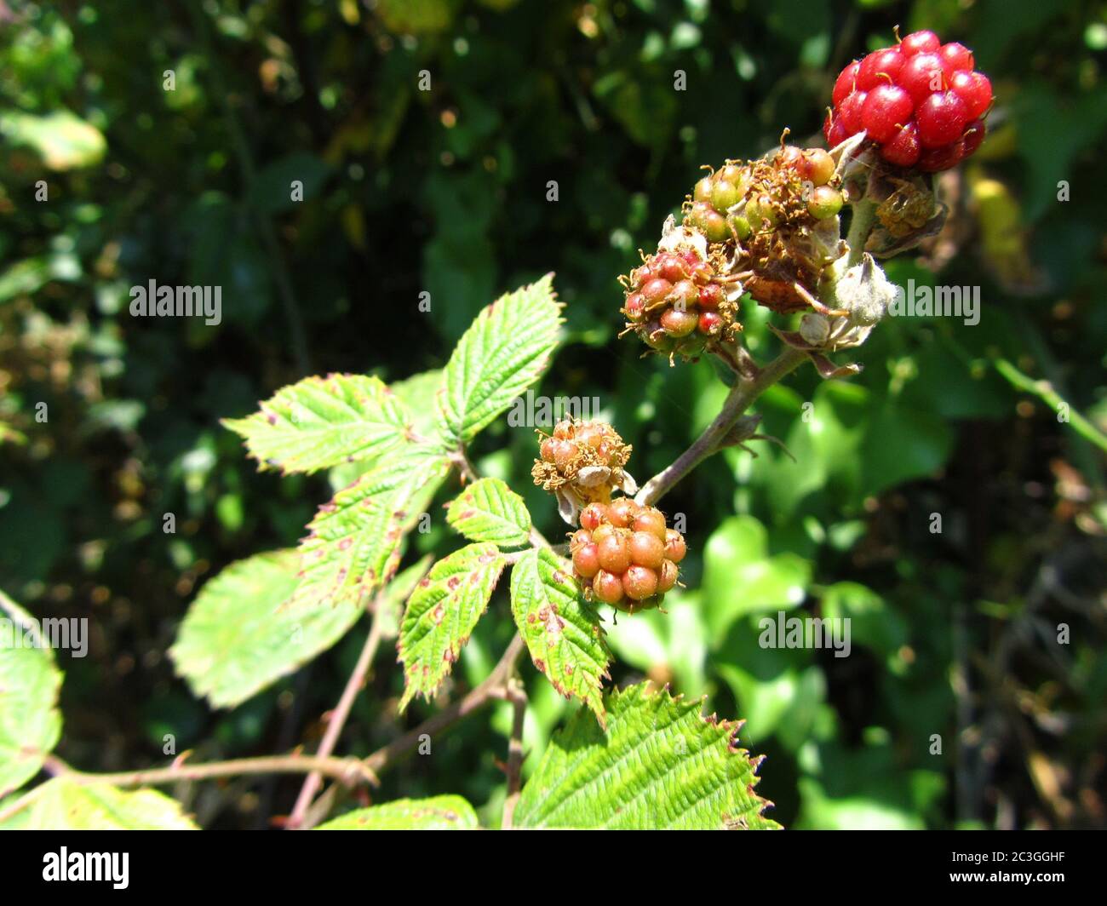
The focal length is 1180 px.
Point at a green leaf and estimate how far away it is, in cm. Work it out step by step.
Location: (645, 771)
Opposite edges: (532, 776), (756, 769)
Size in pixels = √((756 - 532)² + (776 - 769)²) = 224 px
Actual size ≈ 2.3 cm
Depth = focal length × actual size / size in pixels = 1180 × 2.3 / 224 = 12.1 cm
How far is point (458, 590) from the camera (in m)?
0.116
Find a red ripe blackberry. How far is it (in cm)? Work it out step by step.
Location: (914, 102)
Opposite edges: (834, 104), (991, 100)
Size in pixels = √((991 - 834)² + (104 - 100)²) = 157 px
Actual size ≈ 1.4 cm
Depth = focal length × actual size / size in pixels = 1180 × 1.4 / 157 = 10.5 cm
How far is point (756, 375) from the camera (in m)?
0.108
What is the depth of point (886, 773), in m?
0.177
